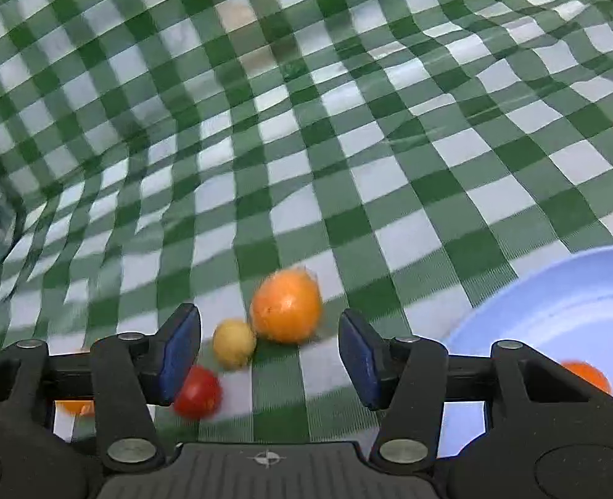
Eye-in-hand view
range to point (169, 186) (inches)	16
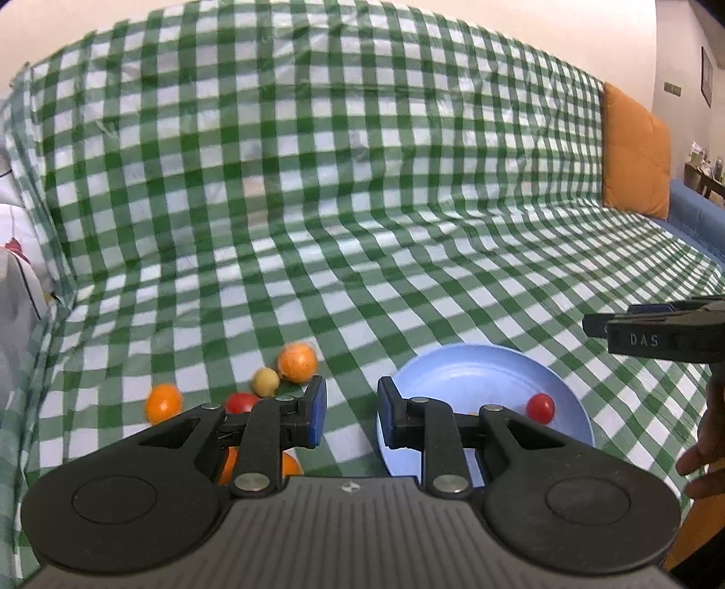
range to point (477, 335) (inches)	15
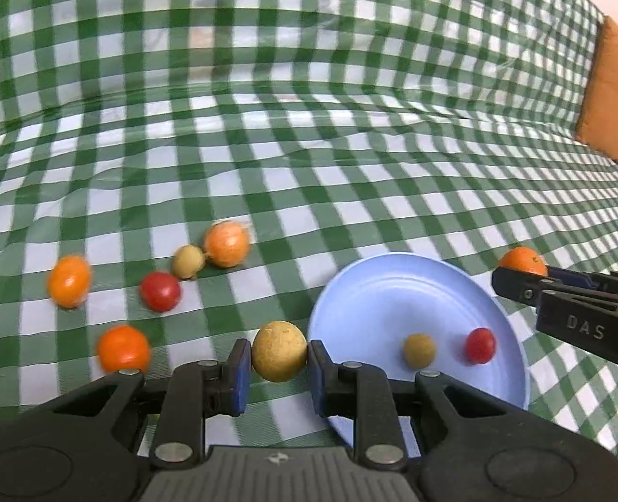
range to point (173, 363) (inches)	9
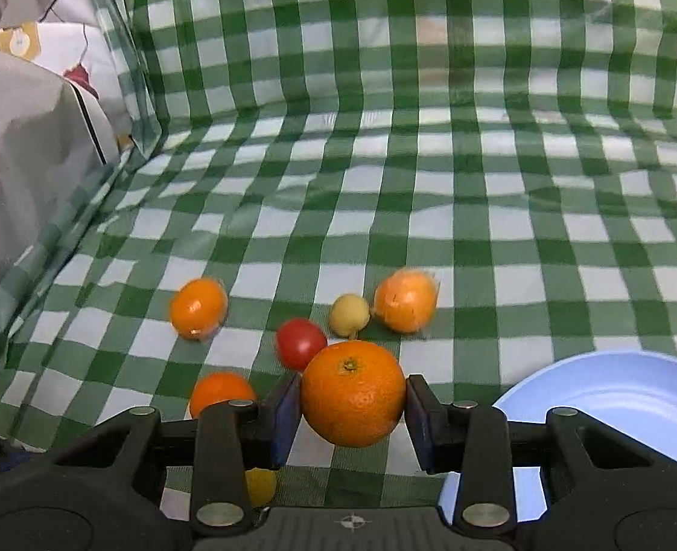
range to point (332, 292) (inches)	12
